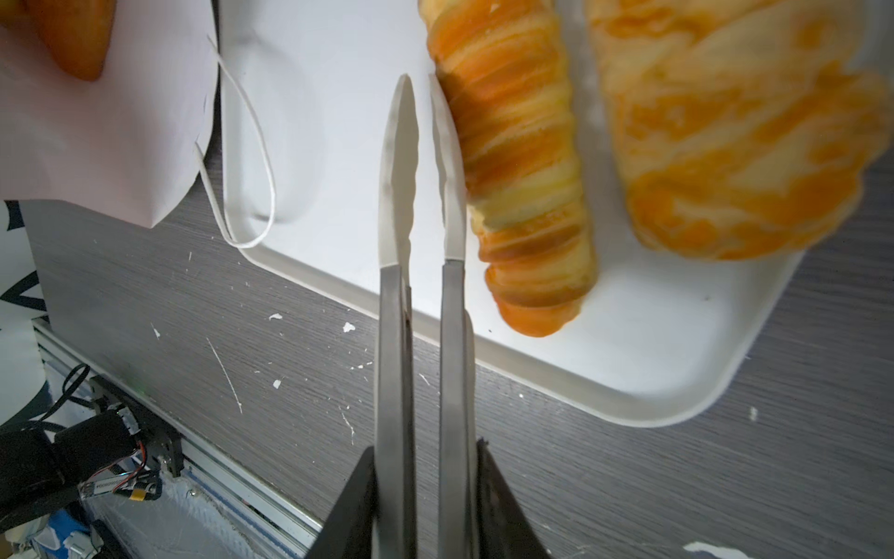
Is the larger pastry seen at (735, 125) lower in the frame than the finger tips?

No.

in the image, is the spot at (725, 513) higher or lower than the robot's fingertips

Lower.

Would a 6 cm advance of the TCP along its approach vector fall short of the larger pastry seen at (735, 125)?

No.

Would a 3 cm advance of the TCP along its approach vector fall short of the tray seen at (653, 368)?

Yes.

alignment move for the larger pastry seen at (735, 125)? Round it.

Right: 8 cm, up: 9 cm.

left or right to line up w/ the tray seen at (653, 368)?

Right.

